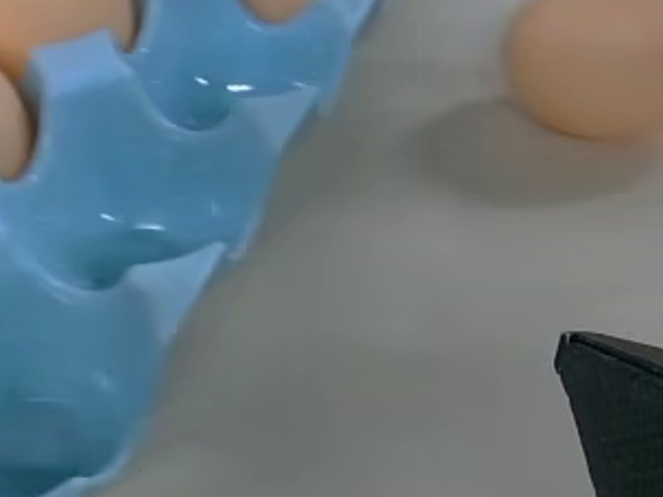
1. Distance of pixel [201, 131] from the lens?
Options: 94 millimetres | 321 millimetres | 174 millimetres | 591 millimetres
174 millimetres
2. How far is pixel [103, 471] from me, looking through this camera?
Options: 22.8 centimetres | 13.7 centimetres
13.7 centimetres
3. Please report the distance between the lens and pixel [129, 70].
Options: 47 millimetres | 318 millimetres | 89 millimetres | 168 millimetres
168 millimetres
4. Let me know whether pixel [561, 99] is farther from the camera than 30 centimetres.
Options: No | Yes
No
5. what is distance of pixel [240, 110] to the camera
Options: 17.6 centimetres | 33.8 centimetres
17.6 centimetres
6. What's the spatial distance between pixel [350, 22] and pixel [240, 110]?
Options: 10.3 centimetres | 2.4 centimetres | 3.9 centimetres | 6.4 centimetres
3.9 centimetres
